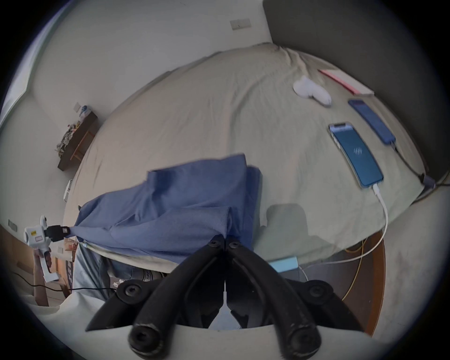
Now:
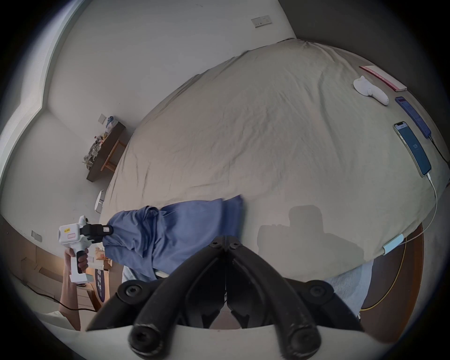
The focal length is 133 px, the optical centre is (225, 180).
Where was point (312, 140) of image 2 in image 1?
[208, 143]
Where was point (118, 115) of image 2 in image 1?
[92, 105]
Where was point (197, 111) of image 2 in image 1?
[147, 111]
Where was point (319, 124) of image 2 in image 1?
[223, 127]
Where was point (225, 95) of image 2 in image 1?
[170, 97]
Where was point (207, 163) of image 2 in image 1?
[133, 161]
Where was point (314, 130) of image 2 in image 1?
[215, 133]
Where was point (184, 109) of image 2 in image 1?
[140, 107]
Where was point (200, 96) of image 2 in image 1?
[156, 95]
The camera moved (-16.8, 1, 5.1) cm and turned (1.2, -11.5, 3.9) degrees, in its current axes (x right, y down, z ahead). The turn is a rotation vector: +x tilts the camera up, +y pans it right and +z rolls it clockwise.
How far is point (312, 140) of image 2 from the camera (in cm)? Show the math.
In image 1: (208, 143)
Lens distortion: too large to triangulate
Depth ≈ 23.1 cm
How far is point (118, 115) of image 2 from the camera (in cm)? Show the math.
In image 1: (92, 105)
Lens distortion: too large to triangulate
Depth ≈ 127.0 cm
